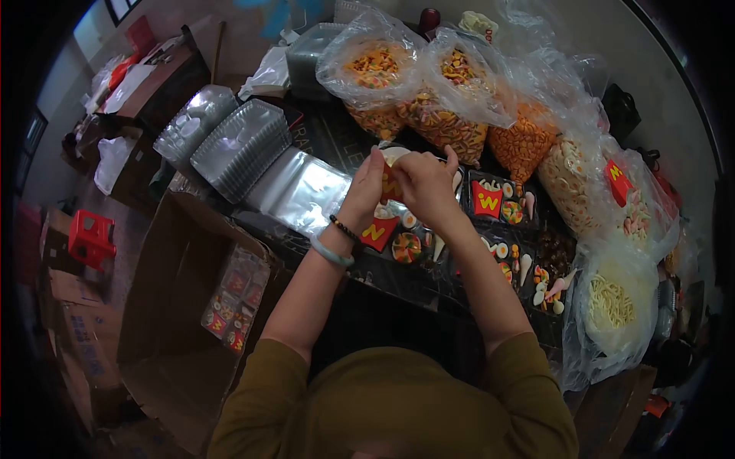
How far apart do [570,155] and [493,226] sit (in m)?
0.256

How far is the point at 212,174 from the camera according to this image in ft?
1.281

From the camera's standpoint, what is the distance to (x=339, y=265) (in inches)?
12.74

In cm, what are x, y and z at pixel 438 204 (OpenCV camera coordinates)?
(8.2, -3.6, 28.1)

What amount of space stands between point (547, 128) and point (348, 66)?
47.2 centimetres

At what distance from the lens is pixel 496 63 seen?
339 mm

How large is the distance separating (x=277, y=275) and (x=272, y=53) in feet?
2.020

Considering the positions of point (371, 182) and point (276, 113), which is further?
point (276, 113)

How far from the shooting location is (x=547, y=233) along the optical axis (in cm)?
44.4

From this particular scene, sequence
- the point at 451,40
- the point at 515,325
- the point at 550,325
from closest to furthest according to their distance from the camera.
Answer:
the point at 515,325 → the point at 451,40 → the point at 550,325

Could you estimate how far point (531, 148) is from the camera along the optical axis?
42.2cm

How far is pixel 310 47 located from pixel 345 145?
29.6 cm

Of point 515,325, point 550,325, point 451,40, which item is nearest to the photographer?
point 515,325

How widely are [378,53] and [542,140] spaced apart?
43.6cm

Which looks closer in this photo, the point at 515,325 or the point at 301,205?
the point at 515,325

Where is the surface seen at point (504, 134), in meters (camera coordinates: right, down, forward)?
(0.296, -0.220, 0.431)

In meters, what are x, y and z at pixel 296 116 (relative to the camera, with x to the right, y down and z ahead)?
(-0.201, -0.309, 0.544)

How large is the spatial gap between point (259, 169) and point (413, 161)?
13.19 inches

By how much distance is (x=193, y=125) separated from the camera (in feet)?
1.145

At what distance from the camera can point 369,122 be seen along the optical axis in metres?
0.484

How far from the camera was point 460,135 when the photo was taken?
1.421 feet

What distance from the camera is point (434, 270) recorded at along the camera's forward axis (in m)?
0.435
